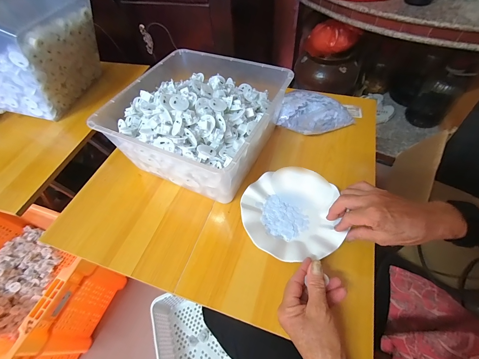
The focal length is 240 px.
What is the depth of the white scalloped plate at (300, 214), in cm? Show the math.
Endpoints: (245, 230), (347, 231)
Actual size ≈ 18.5 cm
Apparent size = √((347 - 245)² + (231 - 230)²) = 102 px
Depth = focal length · actual size / apparent size = 240 · 18.5 / 102 = 43.5 cm
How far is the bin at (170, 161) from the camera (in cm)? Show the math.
Endpoints: (93, 113), (244, 178)
Actual size ≈ 34.9 cm
Apparent size = √((244 - 93)² + (178 - 113)²) = 164 px
Depth = focal length · actual size / apparent size = 240 · 34.9 / 164 = 51.1 cm
